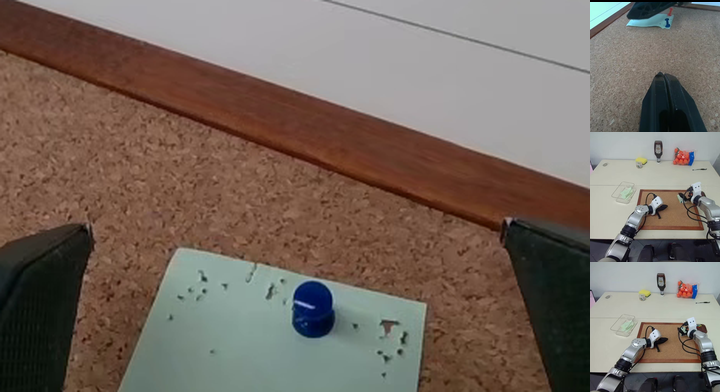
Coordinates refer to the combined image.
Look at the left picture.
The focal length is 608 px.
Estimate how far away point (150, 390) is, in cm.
10.8
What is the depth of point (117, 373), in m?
0.110
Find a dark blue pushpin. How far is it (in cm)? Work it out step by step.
Location: (310, 306)
Opposite edges: (313, 281), (313, 337)
Apparent span = 337 - 281 = 56 px
True span ~ 1.0 cm
Distance = focal length * true span / apparent span = 608 * 1.0 / 56 = 10.9 cm
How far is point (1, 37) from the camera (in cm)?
16.8
